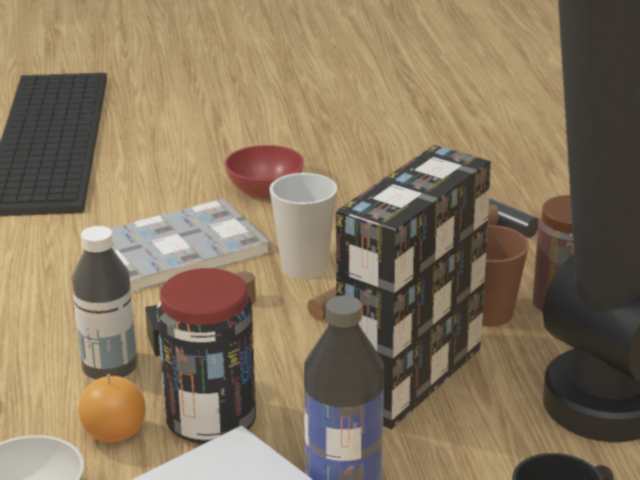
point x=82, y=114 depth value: 1.99 meters
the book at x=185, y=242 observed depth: 1.67 meters
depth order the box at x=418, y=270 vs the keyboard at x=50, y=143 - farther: the keyboard
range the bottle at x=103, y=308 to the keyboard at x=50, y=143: 0.56 meters
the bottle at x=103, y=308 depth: 1.40 meters
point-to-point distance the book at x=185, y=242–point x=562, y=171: 0.53 meters
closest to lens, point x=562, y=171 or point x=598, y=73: point x=598, y=73
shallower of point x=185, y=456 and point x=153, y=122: point x=185, y=456
